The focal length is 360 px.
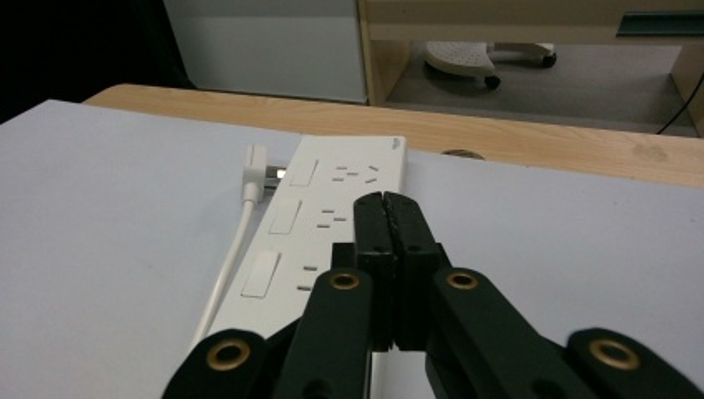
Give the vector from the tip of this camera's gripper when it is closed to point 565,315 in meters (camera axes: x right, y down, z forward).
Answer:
(0.102, 0.054, 0.074)

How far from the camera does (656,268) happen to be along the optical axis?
0.654 feet

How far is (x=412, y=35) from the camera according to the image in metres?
1.31

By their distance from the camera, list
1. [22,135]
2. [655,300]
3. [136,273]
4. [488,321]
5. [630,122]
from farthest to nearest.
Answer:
1. [630,122]
2. [22,135]
3. [136,273]
4. [655,300]
5. [488,321]

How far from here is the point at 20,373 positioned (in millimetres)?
200

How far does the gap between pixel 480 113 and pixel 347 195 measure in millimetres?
1354

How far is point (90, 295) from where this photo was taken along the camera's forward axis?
0.771 ft

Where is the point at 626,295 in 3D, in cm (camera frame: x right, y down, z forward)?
(14.6, 5.1, 19.0)

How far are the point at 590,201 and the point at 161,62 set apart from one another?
1.37 meters

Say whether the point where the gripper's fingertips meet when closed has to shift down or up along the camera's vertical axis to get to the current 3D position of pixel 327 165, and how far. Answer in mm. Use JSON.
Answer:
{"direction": "up", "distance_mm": 31}

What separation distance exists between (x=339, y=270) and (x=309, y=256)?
131 millimetres

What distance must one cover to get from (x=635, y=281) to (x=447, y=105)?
1420 mm

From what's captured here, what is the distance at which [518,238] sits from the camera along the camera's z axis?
22.6 centimetres

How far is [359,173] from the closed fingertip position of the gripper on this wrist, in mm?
144

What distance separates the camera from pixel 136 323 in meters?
0.21

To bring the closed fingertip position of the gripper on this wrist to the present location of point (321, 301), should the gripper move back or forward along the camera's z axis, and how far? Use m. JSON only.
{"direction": "back", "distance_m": 0.046}

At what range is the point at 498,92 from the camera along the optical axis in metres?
1.55

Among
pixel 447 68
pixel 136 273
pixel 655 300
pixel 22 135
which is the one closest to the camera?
pixel 655 300

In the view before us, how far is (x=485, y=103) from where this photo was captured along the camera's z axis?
4.900 ft

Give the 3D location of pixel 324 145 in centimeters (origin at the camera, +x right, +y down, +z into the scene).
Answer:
(-2.1, -4.2, 28.4)

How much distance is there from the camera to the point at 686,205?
0.754 feet

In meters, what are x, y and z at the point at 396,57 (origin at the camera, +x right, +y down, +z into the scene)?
(0.205, -0.650, 1.653)

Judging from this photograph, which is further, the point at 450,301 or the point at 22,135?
the point at 22,135

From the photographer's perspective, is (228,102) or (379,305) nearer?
(379,305)

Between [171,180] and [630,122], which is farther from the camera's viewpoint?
[630,122]

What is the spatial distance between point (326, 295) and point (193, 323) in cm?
17.5

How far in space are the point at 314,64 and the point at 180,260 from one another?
134.3cm
